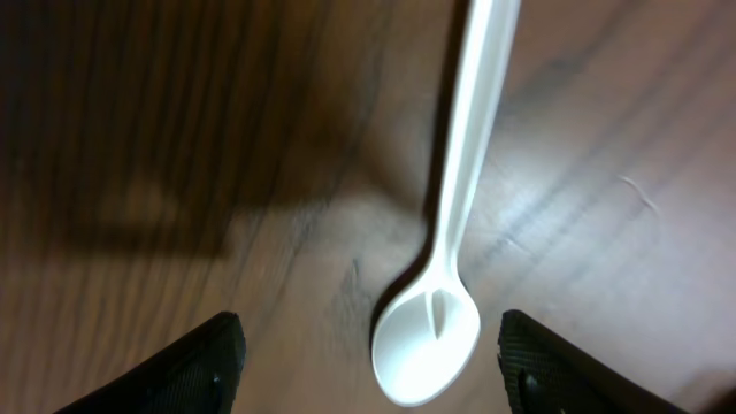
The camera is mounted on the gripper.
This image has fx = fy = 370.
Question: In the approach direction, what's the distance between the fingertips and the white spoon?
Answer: About 3.3 cm along the axis.

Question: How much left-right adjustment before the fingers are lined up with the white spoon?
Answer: 2.3 cm right, approximately.

